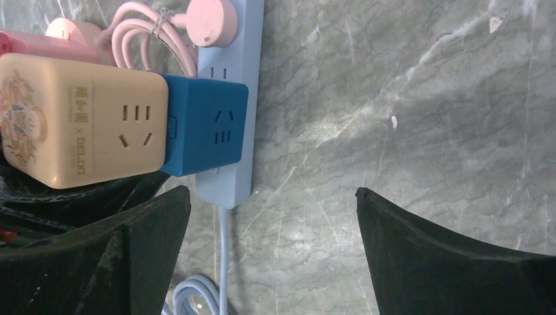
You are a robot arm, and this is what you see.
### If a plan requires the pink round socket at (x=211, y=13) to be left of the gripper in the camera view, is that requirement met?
Yes

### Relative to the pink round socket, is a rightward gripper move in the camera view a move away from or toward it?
Away from

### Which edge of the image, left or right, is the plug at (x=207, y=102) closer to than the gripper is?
Left

